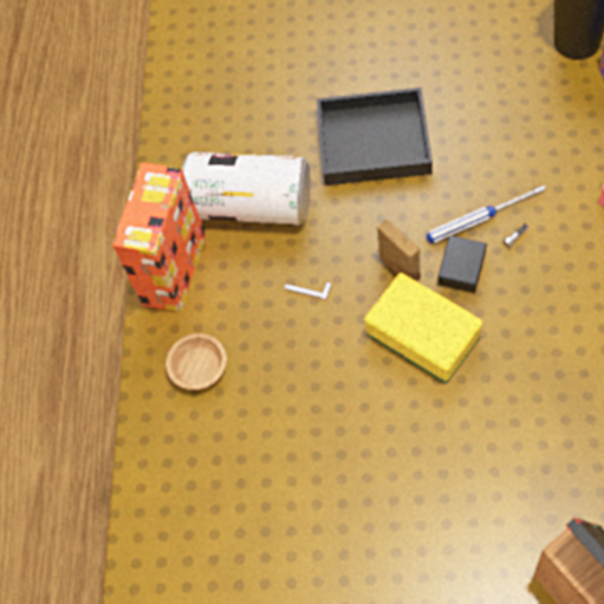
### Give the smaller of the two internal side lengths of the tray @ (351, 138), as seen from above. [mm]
89

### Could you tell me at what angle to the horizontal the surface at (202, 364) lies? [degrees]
0

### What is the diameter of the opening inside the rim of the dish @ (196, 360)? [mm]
49

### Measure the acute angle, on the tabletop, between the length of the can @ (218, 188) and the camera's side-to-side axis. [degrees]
7

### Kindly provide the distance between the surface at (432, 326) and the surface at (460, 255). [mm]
89

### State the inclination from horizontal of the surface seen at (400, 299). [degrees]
0

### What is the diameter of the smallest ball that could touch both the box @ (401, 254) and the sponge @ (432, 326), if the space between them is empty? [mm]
6

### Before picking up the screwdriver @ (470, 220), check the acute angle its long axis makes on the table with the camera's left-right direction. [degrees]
24

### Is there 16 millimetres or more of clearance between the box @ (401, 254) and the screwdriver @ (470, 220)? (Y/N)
Y

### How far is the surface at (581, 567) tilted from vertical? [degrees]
90

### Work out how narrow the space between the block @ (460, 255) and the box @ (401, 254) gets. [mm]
18

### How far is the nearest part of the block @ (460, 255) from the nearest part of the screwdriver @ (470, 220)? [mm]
6

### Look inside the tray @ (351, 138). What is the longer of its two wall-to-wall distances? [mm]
105

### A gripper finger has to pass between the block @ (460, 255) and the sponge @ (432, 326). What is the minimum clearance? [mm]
22

